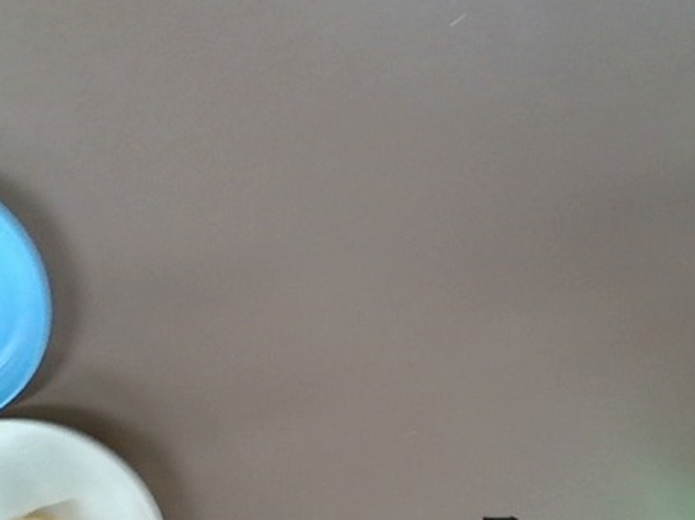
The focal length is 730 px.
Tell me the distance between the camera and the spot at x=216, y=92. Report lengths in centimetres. 50.1 cm.
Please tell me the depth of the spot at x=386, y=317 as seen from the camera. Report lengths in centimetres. 55.1 cm, roughly.
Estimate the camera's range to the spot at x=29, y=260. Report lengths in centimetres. The depth is 50.7 cm.
